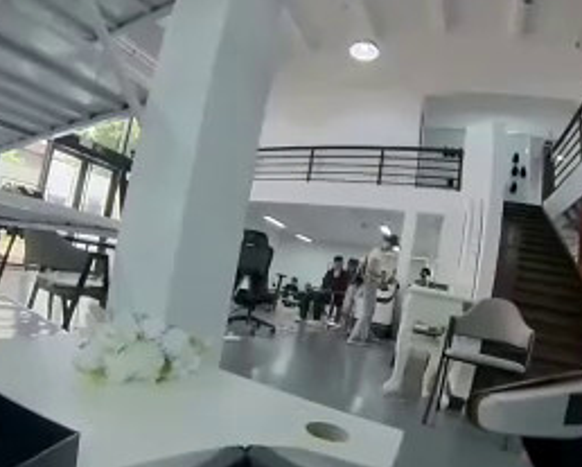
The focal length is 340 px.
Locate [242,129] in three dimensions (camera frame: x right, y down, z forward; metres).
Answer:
(-0.121, -0.271, 0.871)

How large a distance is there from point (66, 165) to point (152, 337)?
219.58 inches

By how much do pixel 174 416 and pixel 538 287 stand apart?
4.42 meters

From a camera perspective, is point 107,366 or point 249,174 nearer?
point 107,366

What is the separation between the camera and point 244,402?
0.44 metres

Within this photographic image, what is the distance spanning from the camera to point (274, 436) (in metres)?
0.36

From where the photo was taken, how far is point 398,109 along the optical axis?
682.3 cm

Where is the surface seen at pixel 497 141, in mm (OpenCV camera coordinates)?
(1540, -713, 2404)

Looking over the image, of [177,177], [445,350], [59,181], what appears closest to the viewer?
[177,177]

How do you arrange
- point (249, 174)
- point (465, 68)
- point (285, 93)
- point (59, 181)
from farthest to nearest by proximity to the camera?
point (285, 93)
point (465, 68)
point (59, 181)
point (249, 174)

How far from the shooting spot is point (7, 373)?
322mm

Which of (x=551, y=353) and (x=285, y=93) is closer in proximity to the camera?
(x=551, y=353)

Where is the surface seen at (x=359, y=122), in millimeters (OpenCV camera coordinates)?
(1435, -2295, 7043)

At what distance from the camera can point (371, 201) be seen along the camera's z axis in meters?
6.54

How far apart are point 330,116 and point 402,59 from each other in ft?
6.34

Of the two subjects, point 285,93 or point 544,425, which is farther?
point 285,93

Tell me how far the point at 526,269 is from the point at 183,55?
4.53 metres

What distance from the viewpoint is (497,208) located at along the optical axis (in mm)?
2260

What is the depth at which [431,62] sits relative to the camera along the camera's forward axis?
6.67 m

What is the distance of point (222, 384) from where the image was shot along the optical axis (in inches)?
19.72

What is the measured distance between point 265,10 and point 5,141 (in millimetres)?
1529

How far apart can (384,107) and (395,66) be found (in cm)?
94.9

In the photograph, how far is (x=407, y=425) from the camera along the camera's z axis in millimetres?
1728
